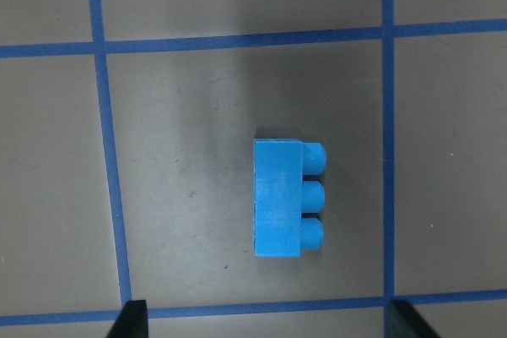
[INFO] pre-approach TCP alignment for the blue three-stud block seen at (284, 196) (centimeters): right 2 and up 2
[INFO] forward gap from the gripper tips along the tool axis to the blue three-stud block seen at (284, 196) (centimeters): 16
